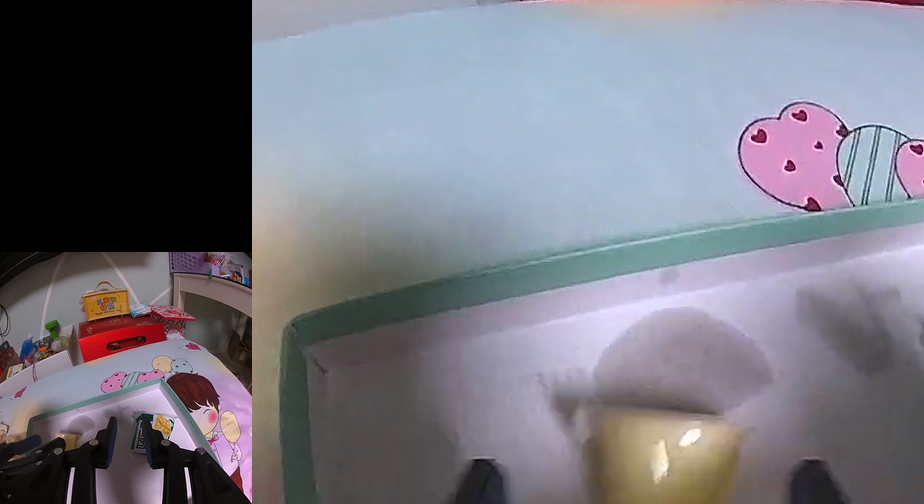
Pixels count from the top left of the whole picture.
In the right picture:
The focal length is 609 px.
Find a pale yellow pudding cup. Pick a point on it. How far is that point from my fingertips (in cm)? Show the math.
Where the fingertips would meet: at (641, 476), depth ≈ 13.1 cm
Pale yellow pudding cup: at (661, 479), depth ≈ 14.1 cm
Forward = object depth - fingertip depth = 14.1 - 13.1 = 1.0 cm
Right of the fingertips ≈ 0.5 cm
Down from the fingertips ≈ 0.4 cm
Total distance = √(forward² + right² + down²) = √(1.0² + 0.5² + 0.4²) = 1.2 cm
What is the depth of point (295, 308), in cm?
17.2
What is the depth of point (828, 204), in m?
0.244
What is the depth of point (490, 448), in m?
0.167
